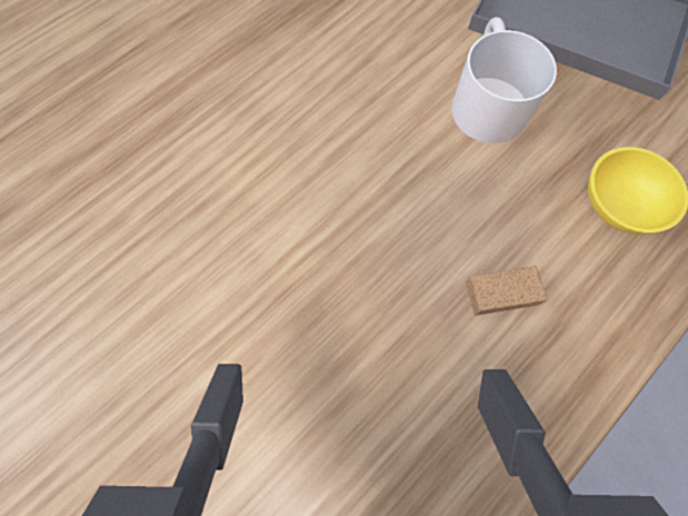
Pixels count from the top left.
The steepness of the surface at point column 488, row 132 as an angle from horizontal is 88 deg.
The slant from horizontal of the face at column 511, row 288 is 0 deg.
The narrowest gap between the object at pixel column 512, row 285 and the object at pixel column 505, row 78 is 13 cm.
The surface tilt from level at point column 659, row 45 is 0 deg.
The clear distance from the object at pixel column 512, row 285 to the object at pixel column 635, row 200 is 7 cm.
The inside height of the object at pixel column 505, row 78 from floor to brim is 5 cm.
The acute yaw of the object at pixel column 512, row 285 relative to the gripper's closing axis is 11 deg.
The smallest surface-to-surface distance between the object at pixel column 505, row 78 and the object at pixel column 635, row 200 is 7 cm.
